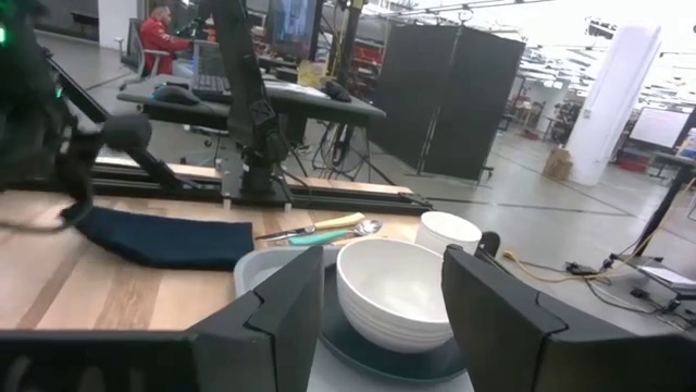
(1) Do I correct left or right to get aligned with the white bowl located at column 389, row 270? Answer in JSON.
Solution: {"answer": "right"}
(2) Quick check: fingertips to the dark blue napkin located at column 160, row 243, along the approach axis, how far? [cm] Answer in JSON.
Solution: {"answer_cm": 29.9}
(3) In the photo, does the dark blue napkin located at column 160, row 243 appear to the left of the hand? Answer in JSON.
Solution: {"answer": true}
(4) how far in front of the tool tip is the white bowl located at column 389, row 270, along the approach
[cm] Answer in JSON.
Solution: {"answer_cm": 27.9}
